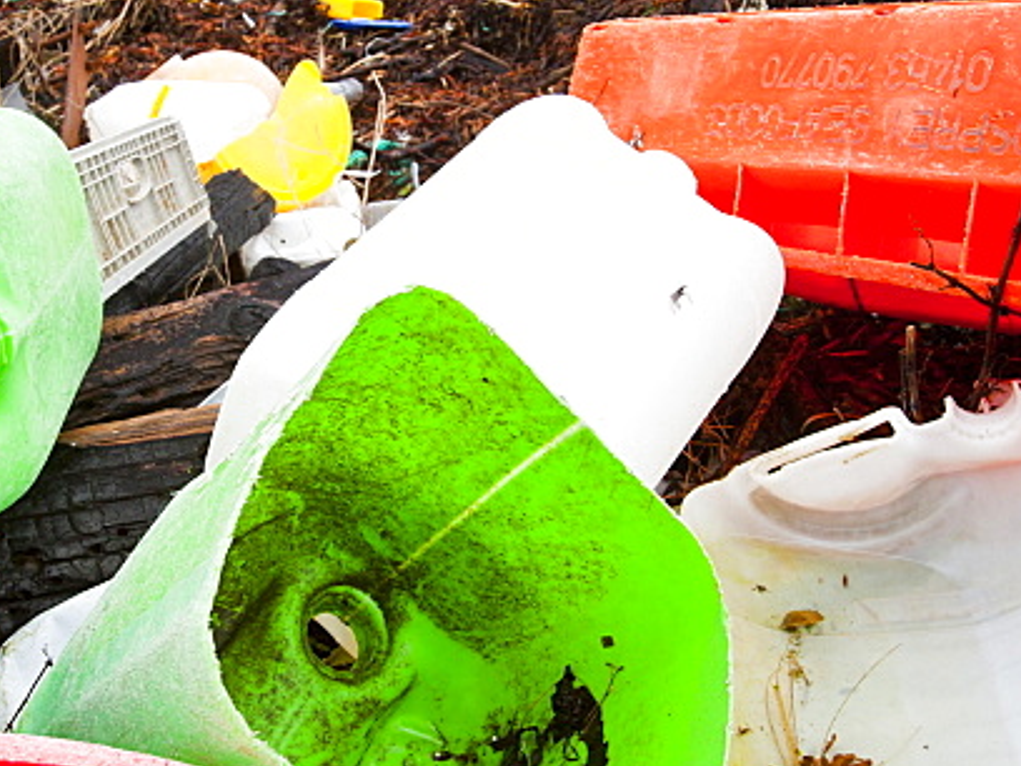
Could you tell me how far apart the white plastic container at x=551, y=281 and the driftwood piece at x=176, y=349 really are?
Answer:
38.4 centimeters
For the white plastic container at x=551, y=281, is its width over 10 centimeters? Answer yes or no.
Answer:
yes
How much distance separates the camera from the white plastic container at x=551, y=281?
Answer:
83.8 centimeters
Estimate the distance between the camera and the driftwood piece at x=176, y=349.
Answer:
113.1 centimeters
